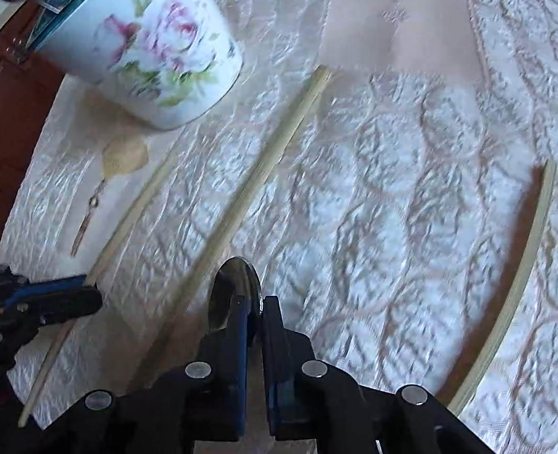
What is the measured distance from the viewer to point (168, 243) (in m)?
0.168

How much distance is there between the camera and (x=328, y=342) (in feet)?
0.373

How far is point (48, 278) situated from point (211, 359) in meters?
0.208

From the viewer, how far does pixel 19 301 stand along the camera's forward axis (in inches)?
4.47

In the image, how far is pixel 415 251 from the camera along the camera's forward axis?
0.376ft

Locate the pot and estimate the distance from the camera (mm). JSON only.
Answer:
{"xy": [150, 53], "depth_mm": 152}

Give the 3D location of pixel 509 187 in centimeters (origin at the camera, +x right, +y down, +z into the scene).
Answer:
(9.5, -1.6, 10.6)

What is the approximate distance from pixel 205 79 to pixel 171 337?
6.14 inches

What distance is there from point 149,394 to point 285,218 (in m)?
0.095

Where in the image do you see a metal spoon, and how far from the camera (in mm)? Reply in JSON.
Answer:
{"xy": [236, 280], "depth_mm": 127}

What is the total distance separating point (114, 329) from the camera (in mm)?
161

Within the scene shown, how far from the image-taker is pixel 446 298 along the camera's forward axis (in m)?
0.103

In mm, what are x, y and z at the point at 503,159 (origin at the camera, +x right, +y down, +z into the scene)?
(96, -28, 110)

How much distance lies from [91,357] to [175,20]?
0.675 feet

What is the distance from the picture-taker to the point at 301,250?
13.5cm

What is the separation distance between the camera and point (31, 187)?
11.18 inches

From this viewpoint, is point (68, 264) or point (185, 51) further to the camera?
point (68, 264)

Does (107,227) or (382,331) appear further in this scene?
(107,227)

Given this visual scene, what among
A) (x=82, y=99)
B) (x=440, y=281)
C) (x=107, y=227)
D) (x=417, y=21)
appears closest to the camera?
(x=440, y=281)
